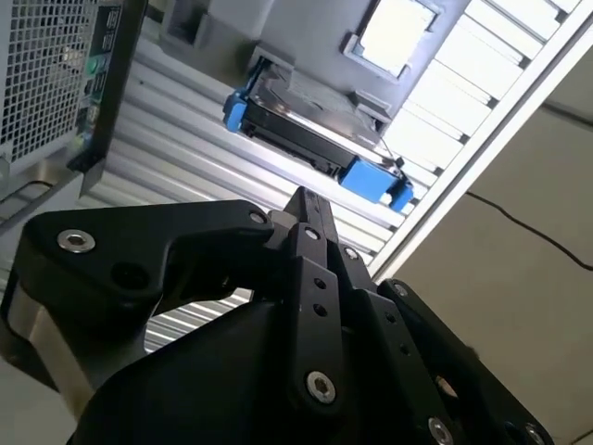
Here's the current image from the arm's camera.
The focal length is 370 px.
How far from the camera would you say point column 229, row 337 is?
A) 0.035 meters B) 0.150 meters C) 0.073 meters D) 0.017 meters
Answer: C) 0.073 meters
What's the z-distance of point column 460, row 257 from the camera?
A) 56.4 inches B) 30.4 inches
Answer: A) 56.4 inches
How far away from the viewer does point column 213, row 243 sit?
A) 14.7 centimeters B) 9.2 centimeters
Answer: B) 9.2 centimeters
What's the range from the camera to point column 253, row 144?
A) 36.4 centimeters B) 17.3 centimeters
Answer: A) 36.4 centimeters
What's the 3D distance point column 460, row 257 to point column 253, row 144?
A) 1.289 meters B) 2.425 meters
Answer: A) 1.289 meters
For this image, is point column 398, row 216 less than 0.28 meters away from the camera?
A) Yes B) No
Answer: B) No
